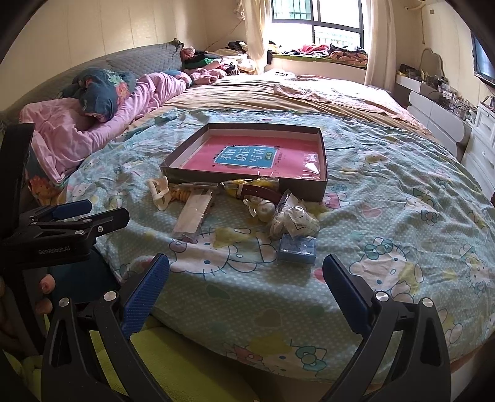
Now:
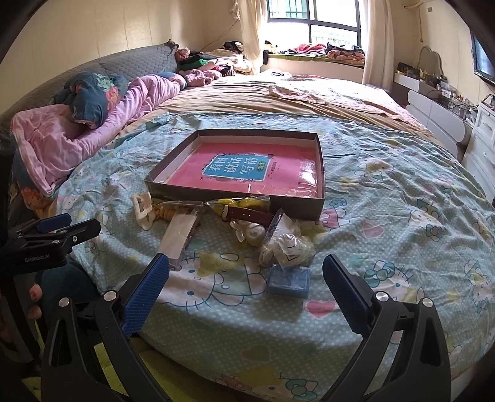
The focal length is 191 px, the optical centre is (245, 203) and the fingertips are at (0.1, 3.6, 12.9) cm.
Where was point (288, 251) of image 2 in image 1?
[297, 220]
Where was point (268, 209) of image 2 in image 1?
[277, 189]
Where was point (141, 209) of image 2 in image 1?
[158, 191]
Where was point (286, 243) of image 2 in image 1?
[294, 213]
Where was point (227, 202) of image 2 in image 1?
[241, 182]
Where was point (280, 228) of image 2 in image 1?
[288, 204]
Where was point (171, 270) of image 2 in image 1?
[188, 244]
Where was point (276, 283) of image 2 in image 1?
[286, 249]
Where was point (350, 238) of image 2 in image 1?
[350, 217]
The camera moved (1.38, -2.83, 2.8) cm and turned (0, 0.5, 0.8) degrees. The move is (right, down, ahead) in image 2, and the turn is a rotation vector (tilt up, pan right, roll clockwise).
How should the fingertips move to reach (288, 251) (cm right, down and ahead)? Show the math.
Match in image 1: (297, 220)
Lens distortion: small
Corrected for the turn = (297, 220) rotated by (0, -0.5, -0.8) degrees = (295, 219)
Disparity in y = 219 - 251 = -32 px
Pixels from centre = 219 - 203 = 16 px
Depth = (focal length · move down - pixels from centre · move ahead) / disparity = (191 · (-2.83) - 16 · 2.8) / (-32) = (-540.53 - 44.8) / (-32) = -585.33 / (-32) = 18.3 cm
Right of the camera ≈ 4.3 cm
Down from the camera ≈ 4.8 cm
From the fingertips = (right, down, depth) - fingertips = (4.3, 4.8, 18.3) - (0.1, 3.6, 12.9) = (4.2, 1.2, 5.4) cm
Is that point where the fingertips would close? no
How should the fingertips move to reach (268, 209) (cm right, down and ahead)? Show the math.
Match in image 1: (277, 189)
Lens distortion: small
Corrected for the turn = (277, 189) rotated by (0, -0.5, -0.8) degrees = (275, 189)
Disparity in y = 189 - 209 = -20 px
Pixels from centre = 189 - 203 = -14 px
Depth = (focal length · move down - pixels from centre · move ahead) / disparity = (191 · (-2.83) - (-14) · 2.8) / (-20) = (-540.53 - (-39.2)) / (-20) = -501.33 / (-20) = 25.1 cm
Right of the camera = (x - centre x) · depth / focal length = (268 - 245) · 25.1 / 191 = 3.0 cm
Down from the camera = (y - centre y) · depth / focal length = (209 - 203) · 25.1 / 191 = 0.8 cm
From the fingertips = (right, down, depth) - fingertips = (3.0, 0.8, 25.1) - (0.1, 3.6, 12.9) = (2.9, -2.8, 12.2) cm
Is that point where the fingertips would close? no
